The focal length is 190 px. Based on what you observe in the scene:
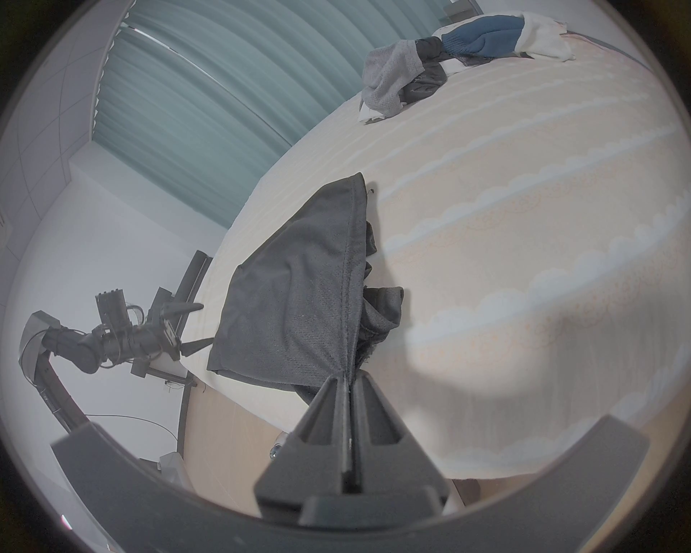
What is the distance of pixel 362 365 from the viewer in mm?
116

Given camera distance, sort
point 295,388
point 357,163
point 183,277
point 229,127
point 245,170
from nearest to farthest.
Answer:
1. point 295,388
2. point 357,163
3. point 229,127
4. point 245,170
5. point 183,277

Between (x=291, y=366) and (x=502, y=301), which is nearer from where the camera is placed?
(x=502, y=301)

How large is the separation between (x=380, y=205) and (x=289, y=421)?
229 mm

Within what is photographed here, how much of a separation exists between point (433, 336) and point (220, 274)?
0.697 metres

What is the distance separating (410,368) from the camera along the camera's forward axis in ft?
0.323

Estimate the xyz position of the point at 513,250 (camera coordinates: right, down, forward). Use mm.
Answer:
(99, -16, 86)

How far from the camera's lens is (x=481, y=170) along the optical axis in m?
0.121

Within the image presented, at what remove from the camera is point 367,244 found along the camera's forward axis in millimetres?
158

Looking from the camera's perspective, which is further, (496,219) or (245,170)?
(245,170)

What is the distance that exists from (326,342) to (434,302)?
7.5 cm

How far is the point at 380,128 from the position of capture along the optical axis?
0.287m

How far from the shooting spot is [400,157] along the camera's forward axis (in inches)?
7.98

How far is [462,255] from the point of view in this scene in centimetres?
10.8

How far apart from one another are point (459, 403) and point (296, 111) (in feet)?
5.813

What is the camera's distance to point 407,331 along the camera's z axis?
0.110 m

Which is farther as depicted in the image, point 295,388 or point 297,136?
point 297,136

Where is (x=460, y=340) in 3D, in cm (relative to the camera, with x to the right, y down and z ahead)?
(6.2, 3.4, 8.8)

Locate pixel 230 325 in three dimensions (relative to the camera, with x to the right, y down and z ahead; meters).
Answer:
(-0.180, 0.075, 0.258)

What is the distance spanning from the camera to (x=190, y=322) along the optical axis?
26.89 inches

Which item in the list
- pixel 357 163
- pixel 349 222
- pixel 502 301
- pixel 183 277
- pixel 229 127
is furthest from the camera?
pixel 183 277

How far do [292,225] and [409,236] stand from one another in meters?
0.160

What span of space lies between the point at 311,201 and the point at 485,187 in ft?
0.648
